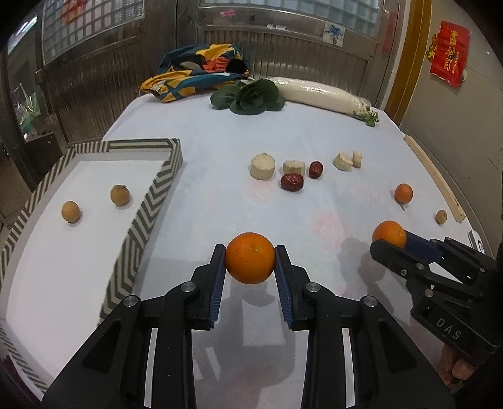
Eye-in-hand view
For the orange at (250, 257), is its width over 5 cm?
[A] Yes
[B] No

B

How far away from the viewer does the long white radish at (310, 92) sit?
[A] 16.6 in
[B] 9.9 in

A

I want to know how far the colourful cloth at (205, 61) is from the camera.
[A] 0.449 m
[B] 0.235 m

A

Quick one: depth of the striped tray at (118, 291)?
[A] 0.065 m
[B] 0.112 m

B

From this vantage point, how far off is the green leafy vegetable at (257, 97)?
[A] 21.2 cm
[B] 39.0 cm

B

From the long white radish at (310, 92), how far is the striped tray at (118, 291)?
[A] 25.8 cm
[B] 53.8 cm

B

